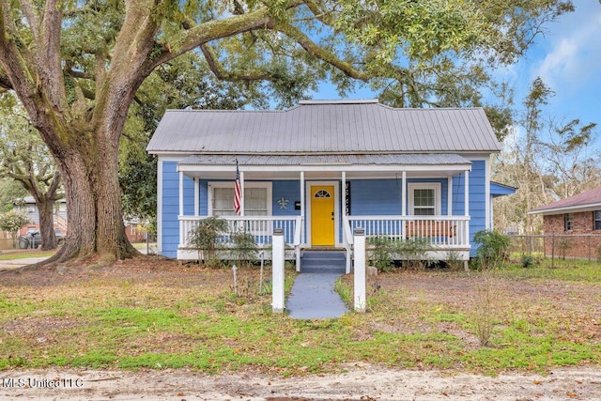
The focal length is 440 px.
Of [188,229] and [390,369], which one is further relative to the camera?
[188,229]

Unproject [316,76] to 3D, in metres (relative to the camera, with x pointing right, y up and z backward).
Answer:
(0.70, 5.32, -19.08)

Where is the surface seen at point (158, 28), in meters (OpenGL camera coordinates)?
(-3.90, 4.70, -12.18)

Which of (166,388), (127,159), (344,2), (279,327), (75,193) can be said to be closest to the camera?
(166,388)

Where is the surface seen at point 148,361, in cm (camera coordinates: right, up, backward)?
(-154, -163, -451)

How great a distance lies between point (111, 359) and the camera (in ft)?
15.0

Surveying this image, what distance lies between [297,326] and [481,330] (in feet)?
7.46

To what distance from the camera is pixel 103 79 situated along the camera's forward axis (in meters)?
13.8

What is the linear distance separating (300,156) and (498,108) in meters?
11.3

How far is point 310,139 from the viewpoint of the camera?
13.9m

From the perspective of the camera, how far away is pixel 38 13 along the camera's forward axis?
13930 mm

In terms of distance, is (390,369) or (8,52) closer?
(390,369)

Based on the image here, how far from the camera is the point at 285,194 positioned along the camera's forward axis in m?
14.0

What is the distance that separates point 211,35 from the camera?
41.8ft

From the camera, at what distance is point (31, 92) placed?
10922mm

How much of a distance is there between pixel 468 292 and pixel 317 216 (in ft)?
20.5

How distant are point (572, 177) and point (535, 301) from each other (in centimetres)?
2961

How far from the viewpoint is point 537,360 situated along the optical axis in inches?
178

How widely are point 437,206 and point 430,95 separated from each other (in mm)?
7748

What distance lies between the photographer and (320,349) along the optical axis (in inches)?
193

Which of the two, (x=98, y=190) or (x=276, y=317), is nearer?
(x=276, y=317)

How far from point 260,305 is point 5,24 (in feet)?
29.8

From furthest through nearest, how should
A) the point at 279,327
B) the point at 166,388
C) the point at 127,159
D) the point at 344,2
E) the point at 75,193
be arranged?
the point at 127,159
the point at 75,193
the point at 344,2
the point at 279,327
the point at 166,388
